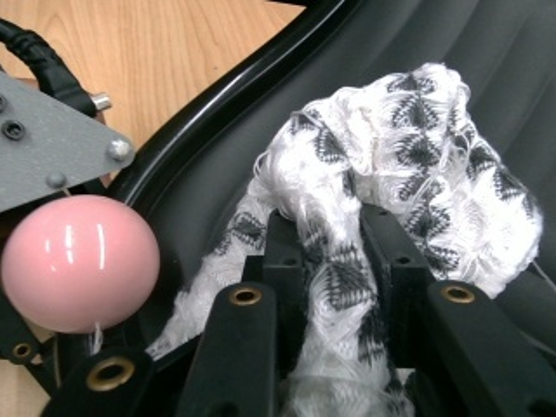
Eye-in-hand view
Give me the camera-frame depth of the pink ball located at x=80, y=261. 9.2 cm.
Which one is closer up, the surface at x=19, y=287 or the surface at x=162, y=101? The surface at x=19, y=287.
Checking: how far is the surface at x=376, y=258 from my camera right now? 7.9 cm.
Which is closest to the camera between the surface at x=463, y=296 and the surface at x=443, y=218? The surface at x=463, y=296.
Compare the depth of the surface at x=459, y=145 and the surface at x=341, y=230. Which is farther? The surface at x=459, y=145.
